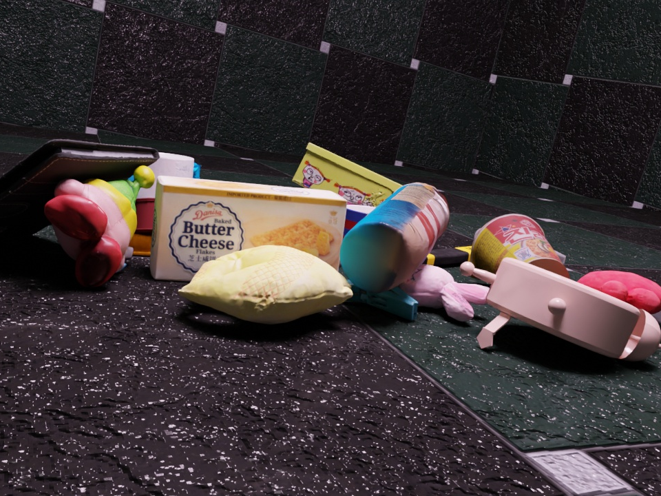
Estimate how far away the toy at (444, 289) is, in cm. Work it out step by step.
Endpoints: (413, 273), (485, 303)
True size ≈ 8.4 cm
Size in pixels = √((485 - 413)² + (303 - 273)²) = 78 px
Focal length ≈ 630 px
Distance = focal length × true size / size in pixels = 630 × 8.4 / 78 = 67.8 cm
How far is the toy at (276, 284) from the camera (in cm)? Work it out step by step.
Endpoints: (178, 290), (352, 290)
True size ≈ 16.4 cm
Size in pixels = 352 - 178 = 174 px
Distance = focal length × true size / size in pixels = 630 × 16.4 / 174 = 59.4 cm
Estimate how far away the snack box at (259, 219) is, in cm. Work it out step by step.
Endpoints: (152, 225), (343, 237)
True size ≈ 21.2 cm
Size in pixels = √((343 - 152)² + (237 - 225)²) = 191 px
Distance = focal length × true size / size in pixels = 630 × 21.2 / 191 = 69.9 cm
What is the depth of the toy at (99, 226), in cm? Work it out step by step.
Endpoints: (99, 178), (99, 287)
True size ≈ 10.9 cm
Size in pixels = 287 - 178 = 109 px
Distance = focal length × true size / size in pixels = 630 × 10.9 / 109 = 63.0 cm
